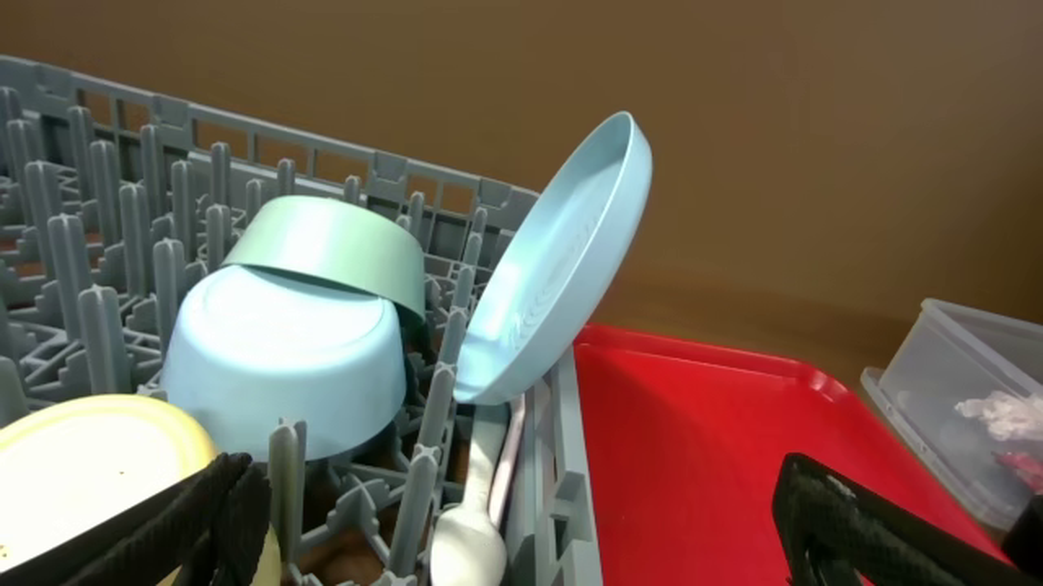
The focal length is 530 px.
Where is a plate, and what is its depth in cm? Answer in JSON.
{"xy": [554, 253], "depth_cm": 35.7}
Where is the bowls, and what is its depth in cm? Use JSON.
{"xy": [294, 352], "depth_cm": 22.6}
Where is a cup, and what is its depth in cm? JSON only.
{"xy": [90, 472], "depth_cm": 12.7}
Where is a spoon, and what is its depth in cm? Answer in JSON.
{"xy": [473, 529], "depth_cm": 21.9}
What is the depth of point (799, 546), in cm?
8.7
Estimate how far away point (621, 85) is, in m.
0.546
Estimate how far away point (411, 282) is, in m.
0.302
